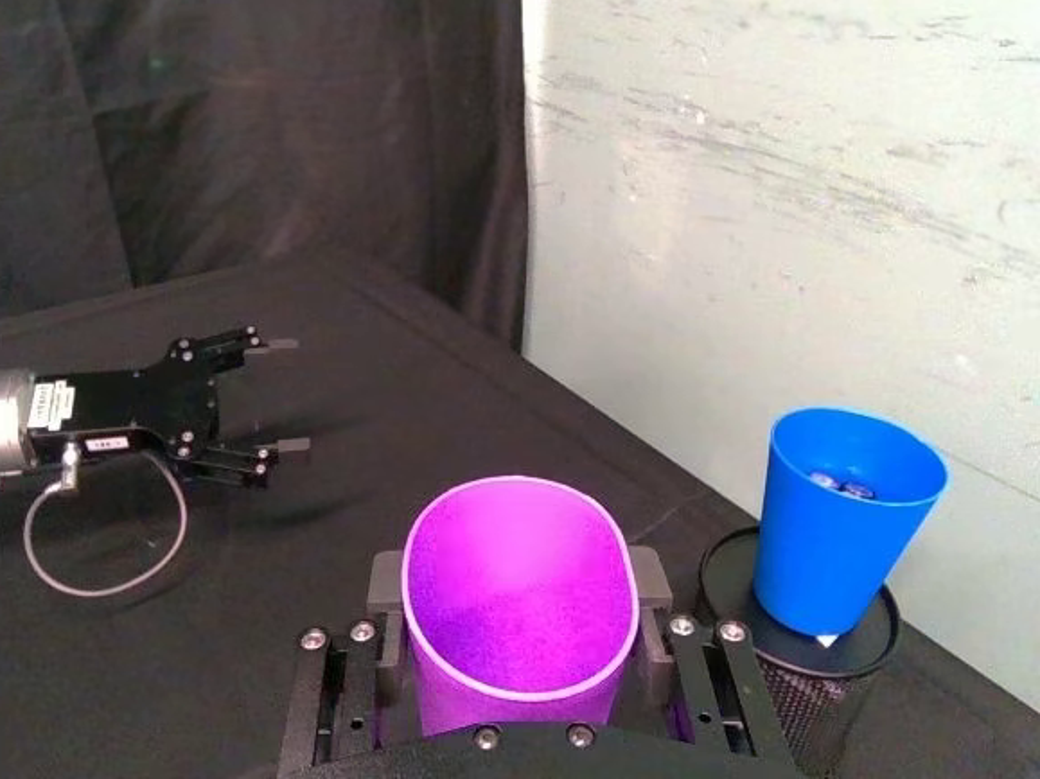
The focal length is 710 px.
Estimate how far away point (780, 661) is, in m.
0.285
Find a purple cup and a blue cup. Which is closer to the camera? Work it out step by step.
Purple cup: at (520, 589), depth ~ 17.2 cm
Blue cup: at (834, 510), depth ~ 25.7 cm
Depths: 17.2 < 25.7
Closer: purple cup
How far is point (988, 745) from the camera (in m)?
0.352
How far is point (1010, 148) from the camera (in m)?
0.522
